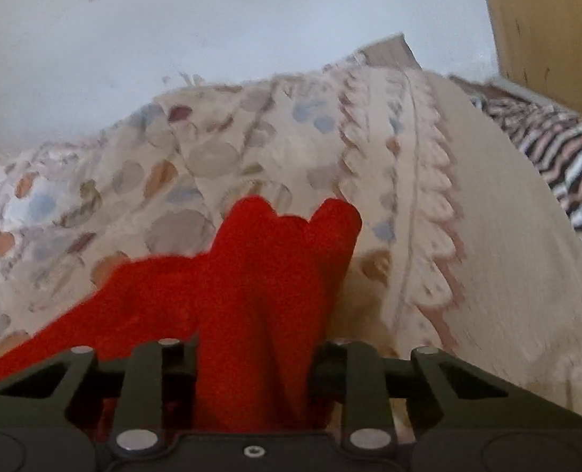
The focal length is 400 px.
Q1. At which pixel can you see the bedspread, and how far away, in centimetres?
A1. (64,208), 57cm

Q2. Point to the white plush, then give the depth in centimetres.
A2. not in view

